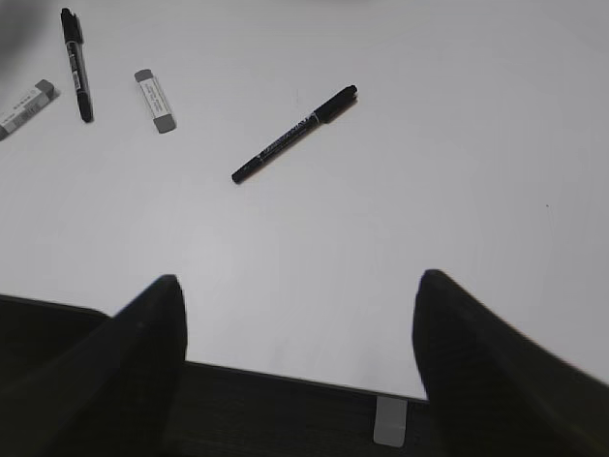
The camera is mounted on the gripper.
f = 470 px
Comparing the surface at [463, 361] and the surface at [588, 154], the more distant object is the surface at [588, 154].
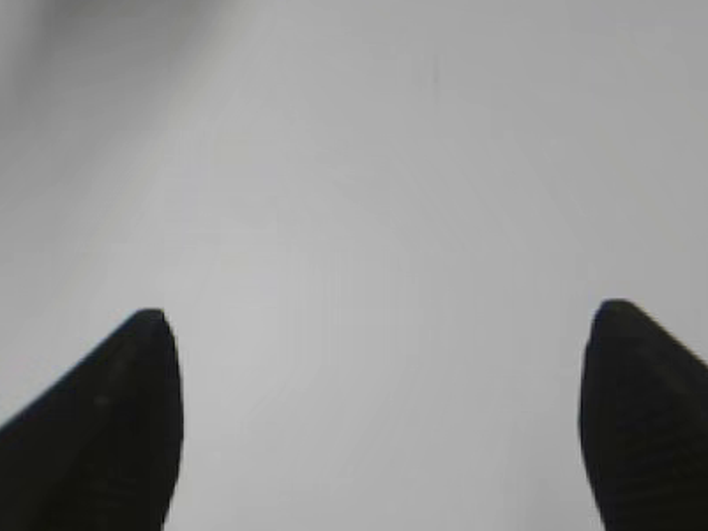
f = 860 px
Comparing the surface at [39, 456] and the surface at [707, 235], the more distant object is the surface at [707, 235].
